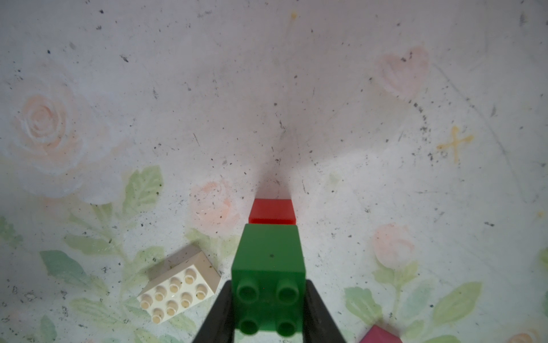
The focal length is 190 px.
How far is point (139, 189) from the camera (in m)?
0.17
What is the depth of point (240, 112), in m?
0.15
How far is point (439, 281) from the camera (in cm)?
17.5
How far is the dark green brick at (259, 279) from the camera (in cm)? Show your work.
True size ≈ 3.1 cm
Edges: (232, 279), (305, 281)
Size in the image = √((305 − 232)² + (281 − 279)²) = 73 px
Depth = focal length × true size ÷ size in the image = 190 × 3.1 ÷ 73 = 8.1 cm
